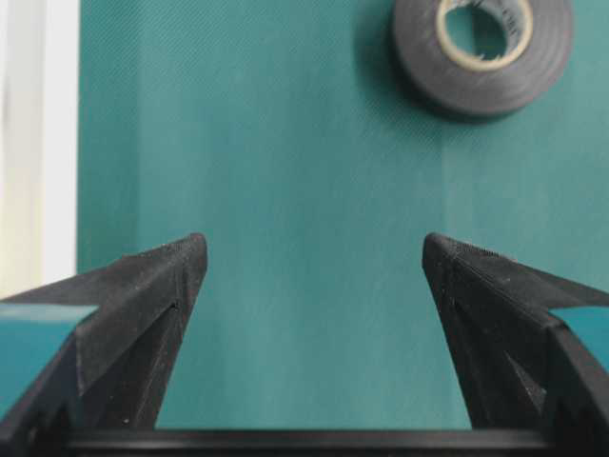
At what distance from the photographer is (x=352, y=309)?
9.23 inches

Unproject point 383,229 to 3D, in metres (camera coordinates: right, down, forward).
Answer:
(0.035, 0.002, 0.238)

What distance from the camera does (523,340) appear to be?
9.9cm

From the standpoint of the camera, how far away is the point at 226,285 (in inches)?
9.18

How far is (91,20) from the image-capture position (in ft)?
0.80

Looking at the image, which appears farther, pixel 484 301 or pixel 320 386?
pixel 320 386

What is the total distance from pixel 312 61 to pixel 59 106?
3.96 inches

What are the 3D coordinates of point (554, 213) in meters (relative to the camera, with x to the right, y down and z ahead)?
(0.104, -0.004, 0.241)

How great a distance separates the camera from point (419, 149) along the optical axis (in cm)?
24.2

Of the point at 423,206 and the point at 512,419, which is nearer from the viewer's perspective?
the point at 512,419

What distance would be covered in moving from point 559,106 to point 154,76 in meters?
0.16

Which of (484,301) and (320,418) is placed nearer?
(484,301)

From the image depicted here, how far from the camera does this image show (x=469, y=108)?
22.6 cm

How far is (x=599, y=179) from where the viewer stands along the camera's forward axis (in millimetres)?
243

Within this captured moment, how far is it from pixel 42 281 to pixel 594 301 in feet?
0.51

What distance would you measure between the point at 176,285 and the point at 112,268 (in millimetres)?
19

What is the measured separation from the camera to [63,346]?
9.3 cm

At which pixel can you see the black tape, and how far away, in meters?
(481, 53), 0.246 meters
